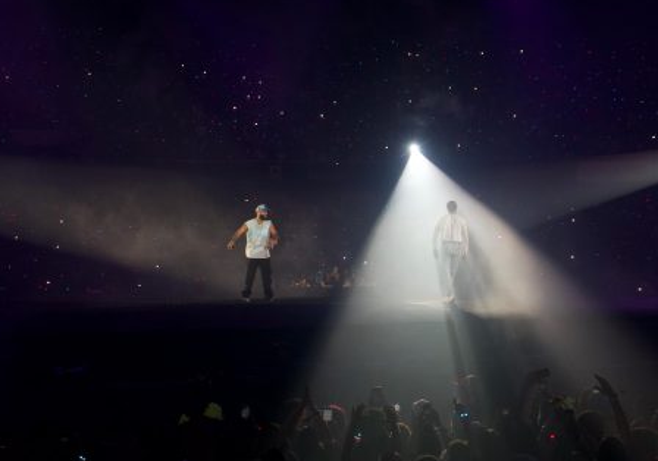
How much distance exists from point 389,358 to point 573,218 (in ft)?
33.5

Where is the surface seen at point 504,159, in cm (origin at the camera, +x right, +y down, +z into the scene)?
(470, -191, 2045)

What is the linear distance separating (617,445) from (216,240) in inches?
666

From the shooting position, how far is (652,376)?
462 inches

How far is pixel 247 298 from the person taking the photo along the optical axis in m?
14.8

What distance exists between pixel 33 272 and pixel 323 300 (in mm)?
8246

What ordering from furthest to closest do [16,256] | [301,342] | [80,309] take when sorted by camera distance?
[16,256] → [80,309] → [301,342]

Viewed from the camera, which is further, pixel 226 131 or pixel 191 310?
pixel 226 131

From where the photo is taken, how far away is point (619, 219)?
1969 cm

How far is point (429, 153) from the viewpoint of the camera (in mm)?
20555

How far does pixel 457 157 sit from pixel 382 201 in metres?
2.34

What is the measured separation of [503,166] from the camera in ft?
67.9

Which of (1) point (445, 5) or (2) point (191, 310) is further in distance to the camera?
(1) point (445, 5)

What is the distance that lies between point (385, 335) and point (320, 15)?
10.6 metres

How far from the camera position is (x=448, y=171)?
20.7 meters

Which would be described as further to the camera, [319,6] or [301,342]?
[319,6]

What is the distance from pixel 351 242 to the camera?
21.1m

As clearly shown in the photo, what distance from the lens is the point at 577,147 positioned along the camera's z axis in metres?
20.1

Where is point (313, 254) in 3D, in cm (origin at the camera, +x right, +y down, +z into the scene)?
(-40, 66, 2112)

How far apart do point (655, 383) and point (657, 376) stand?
119mm

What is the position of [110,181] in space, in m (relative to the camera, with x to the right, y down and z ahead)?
(-5.45, -1.24, 19.79)

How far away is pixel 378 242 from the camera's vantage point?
21.1 meters

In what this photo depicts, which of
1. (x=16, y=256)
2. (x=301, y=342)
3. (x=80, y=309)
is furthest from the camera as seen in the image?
(x=16, y=256)
